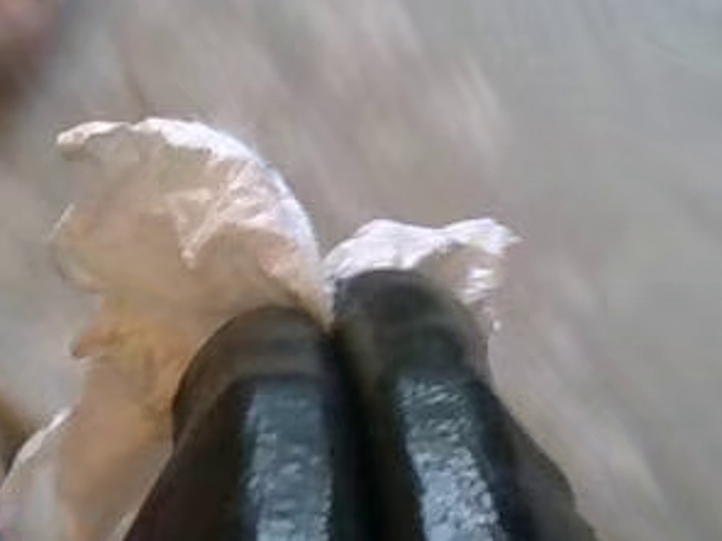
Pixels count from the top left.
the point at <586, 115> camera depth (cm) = 53.5
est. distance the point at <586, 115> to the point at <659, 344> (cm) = 14.8
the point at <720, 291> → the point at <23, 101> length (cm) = 35.3
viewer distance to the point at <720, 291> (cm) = 46.6
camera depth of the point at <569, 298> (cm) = 45.3
